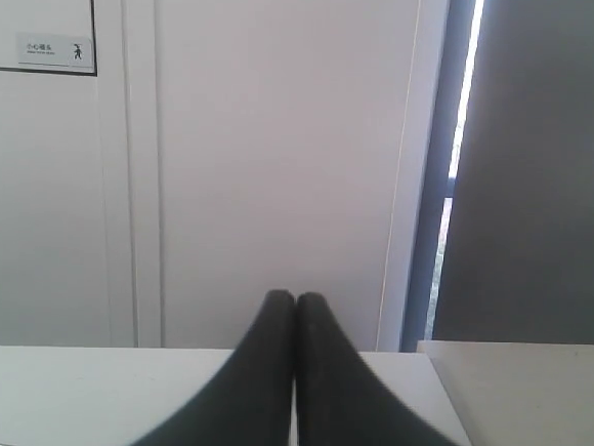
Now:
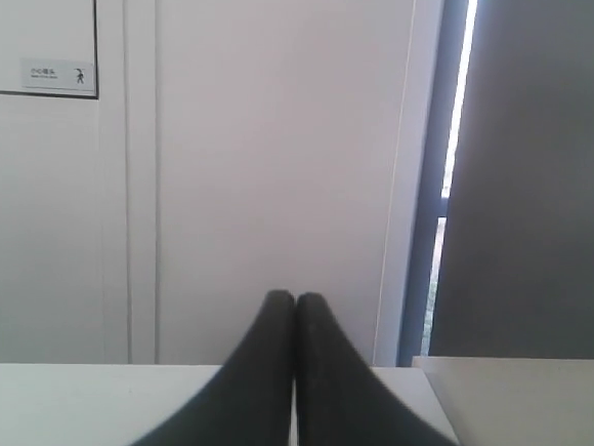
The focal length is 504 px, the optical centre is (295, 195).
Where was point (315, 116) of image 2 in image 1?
[321, 95]
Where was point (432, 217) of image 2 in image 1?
[439, 198]
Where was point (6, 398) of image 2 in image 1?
[10, 384]
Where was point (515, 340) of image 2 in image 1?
[519, 322]
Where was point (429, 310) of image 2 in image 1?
[433, 291]
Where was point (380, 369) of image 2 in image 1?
[383, 356]
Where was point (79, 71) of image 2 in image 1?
[76, 46]
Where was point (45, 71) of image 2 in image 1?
[42, 46]
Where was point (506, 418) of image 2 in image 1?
[512, 406]
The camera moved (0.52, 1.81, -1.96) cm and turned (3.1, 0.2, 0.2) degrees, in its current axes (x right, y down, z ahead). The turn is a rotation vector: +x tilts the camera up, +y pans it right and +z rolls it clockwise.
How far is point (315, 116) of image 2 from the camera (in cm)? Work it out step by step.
Same point in image 1: (321, 95)
Lens distortion: small
Corrected for the turn = (321, 95) rotated by (-3.1, -0.2, -0.2) degrees = (319, 123)
Parallax in y = 123 − 116 = 7 px, too small to triangulate
Depth ≈ 110.0 cm
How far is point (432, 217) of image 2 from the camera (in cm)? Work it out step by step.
Same point in image 1: (439, 198)
Lens distortion: small
Corrected for the turn = (439, 198) rotated by (-3.1, -0.2, -0.2) degrees = (437, 225)
Parallax in y = 225 − 217 = 8 px, too small to triangulate
Depth ≈ 116.0 cm
